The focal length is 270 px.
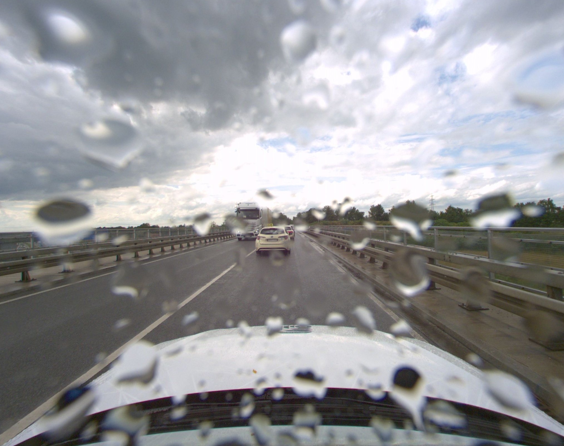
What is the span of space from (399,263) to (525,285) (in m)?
36.7

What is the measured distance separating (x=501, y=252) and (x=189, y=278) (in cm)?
736

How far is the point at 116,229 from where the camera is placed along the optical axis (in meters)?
16.5

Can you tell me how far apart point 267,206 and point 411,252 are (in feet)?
97.4

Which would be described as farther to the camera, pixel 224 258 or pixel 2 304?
pixel 224 258

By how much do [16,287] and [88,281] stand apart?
56.3 inches

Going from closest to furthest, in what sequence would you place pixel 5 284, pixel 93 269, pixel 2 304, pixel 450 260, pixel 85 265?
pixel 450 260
pixel 2 304
pixel 5 284
pixel 93 269
pixel 85 265

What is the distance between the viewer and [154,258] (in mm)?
12865

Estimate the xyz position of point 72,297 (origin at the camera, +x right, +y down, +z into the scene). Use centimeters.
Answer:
(-462, 162, 604)

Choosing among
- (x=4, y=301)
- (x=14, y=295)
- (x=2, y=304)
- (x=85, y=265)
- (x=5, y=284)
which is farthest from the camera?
(x=85, y=265)

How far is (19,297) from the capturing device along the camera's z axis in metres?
5.99

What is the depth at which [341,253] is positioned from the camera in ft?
41.4

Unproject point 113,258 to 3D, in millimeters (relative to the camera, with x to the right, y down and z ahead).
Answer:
(-7855, 1624, 12762)

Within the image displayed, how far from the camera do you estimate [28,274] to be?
747 centimetres

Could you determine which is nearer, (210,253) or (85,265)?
(85,265)

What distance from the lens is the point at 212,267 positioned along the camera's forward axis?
9840 mm

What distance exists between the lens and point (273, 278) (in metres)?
7.53

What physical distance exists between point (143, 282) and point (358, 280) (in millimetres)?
5802

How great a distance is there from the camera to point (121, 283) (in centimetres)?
721

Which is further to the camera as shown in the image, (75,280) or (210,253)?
(210,253)

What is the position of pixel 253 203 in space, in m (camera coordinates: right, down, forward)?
(-3.14, -2.13, 30.24)

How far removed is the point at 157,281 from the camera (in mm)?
7676

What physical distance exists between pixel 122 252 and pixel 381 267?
33.4ft
